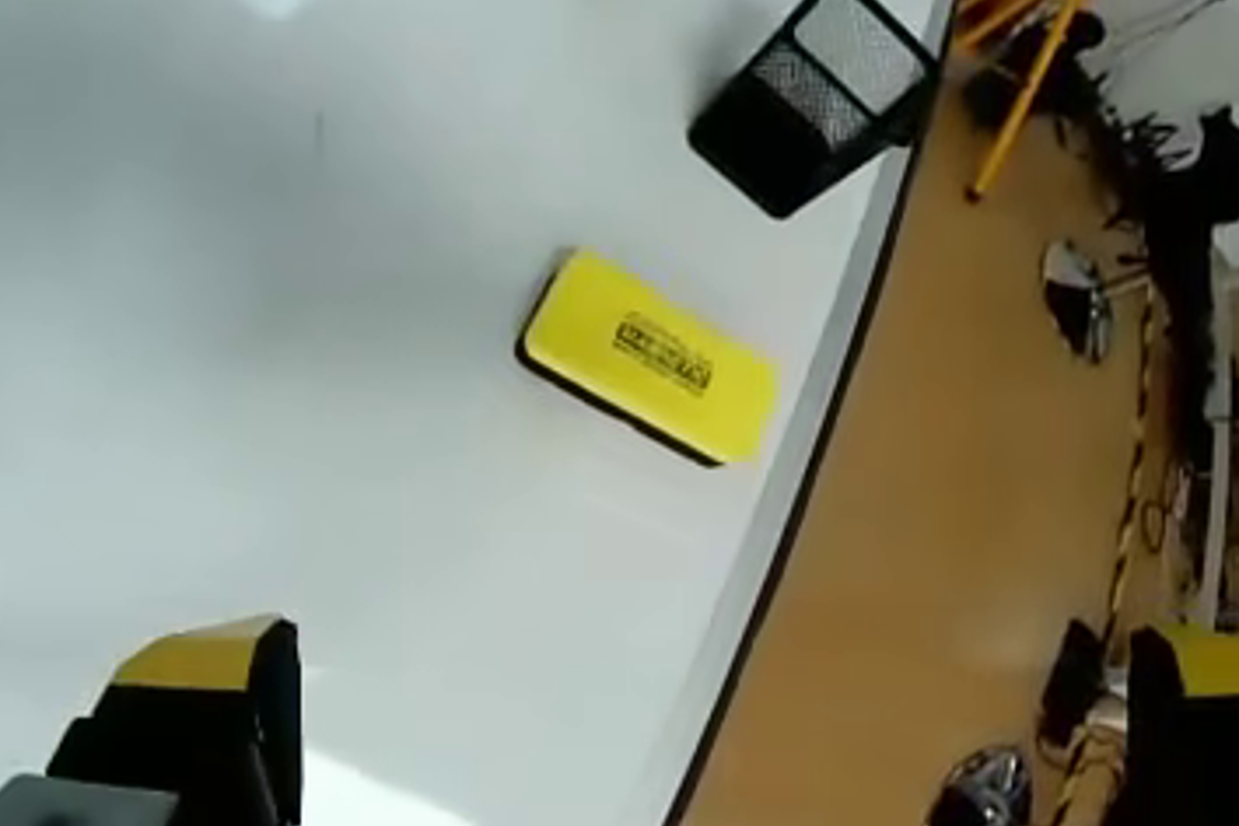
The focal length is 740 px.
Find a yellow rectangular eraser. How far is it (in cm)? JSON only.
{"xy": [607, 337], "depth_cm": 29.9}
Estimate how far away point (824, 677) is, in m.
1.237
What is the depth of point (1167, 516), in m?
1.977
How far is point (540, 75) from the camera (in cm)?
34.8
